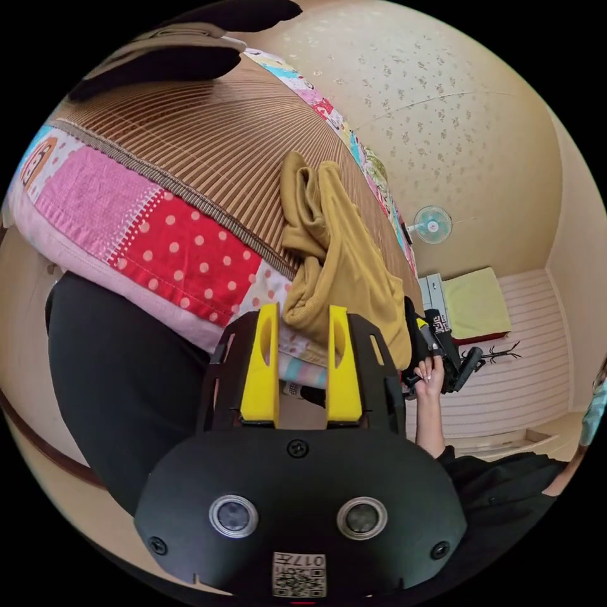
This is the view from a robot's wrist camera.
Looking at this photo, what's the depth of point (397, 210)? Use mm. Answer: around 1736 mm
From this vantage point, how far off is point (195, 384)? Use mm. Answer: around 148 mm
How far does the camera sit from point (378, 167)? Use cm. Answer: around 122.8 cm
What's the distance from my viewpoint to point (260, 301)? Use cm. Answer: around 20.8 cm
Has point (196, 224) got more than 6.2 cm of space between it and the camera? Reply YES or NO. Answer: YES
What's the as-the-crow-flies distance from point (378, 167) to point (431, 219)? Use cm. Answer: around 84.6 cm
